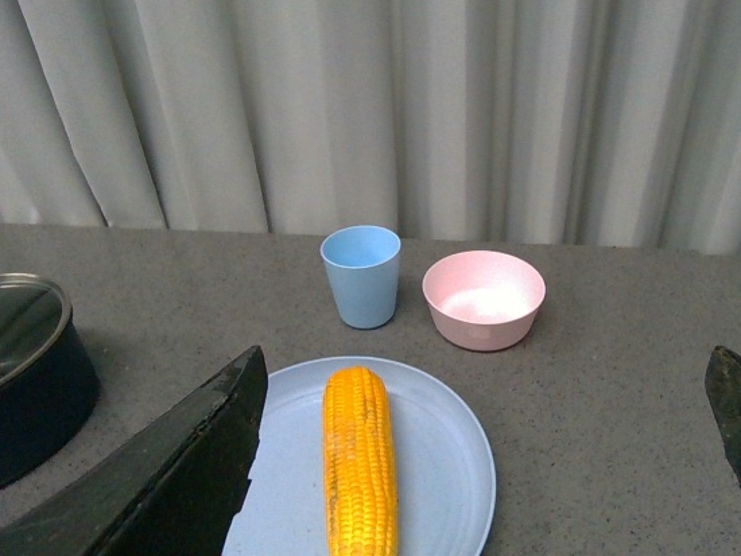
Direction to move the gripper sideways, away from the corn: right.
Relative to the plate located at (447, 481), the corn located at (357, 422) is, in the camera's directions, 6 cm to the left, 5 cm up and 1 cm back.
